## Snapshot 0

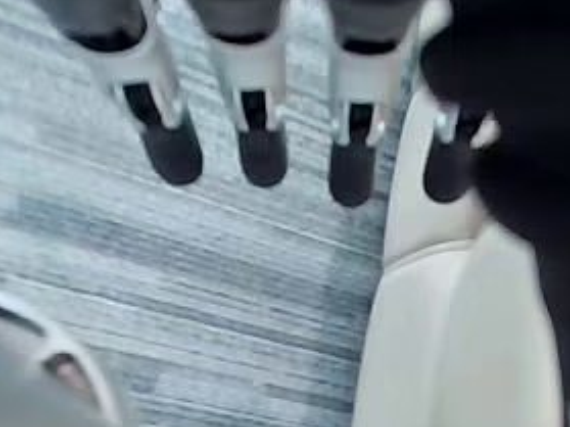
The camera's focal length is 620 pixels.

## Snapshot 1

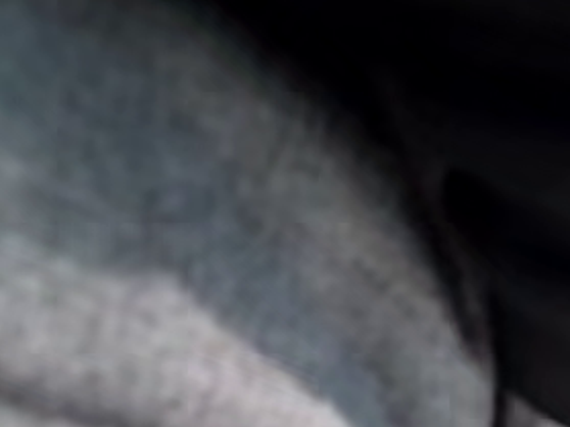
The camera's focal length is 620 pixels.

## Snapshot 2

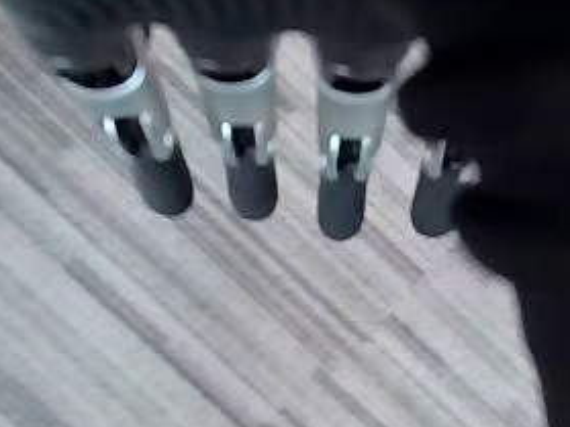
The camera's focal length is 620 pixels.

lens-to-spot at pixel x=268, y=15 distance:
3.7 in
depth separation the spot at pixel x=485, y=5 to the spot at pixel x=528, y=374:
20.5 in
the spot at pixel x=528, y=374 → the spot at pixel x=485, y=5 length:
23.4 in
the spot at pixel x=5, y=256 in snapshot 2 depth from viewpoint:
21.7 in
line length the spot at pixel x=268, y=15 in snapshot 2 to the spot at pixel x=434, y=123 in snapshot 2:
1.3 in
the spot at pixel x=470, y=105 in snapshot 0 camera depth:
2.5 in
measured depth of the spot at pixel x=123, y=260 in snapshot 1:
3.6 in
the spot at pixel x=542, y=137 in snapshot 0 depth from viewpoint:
2.3 in
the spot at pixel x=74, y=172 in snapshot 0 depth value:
22.3 in
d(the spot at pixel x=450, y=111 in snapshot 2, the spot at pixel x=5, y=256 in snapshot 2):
21.6 in
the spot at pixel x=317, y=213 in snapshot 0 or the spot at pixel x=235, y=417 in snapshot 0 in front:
the spot at pixel x=235, y=417 in snapshot 0
